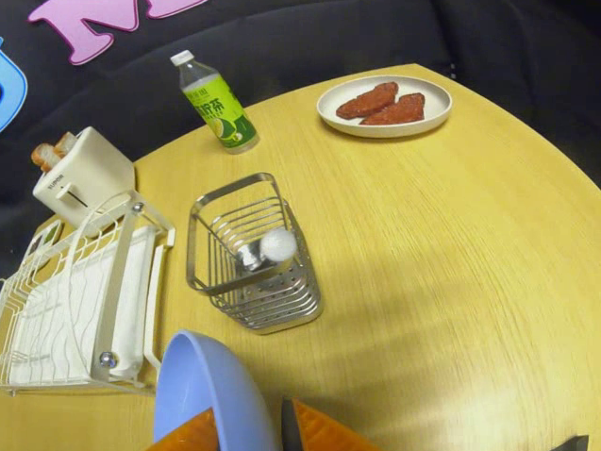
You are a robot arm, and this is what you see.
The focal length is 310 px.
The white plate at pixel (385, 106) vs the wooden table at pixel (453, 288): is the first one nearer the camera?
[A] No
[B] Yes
A
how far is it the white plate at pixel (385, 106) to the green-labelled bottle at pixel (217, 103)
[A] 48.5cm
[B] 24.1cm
B
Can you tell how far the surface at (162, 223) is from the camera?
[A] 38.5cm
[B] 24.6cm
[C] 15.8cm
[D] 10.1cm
A
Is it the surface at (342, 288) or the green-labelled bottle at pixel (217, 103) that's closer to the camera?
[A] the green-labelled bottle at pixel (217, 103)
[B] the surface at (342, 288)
B
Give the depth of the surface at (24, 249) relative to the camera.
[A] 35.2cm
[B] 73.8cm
B
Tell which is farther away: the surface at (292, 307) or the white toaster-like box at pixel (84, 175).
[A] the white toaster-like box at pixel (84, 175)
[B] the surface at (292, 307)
A
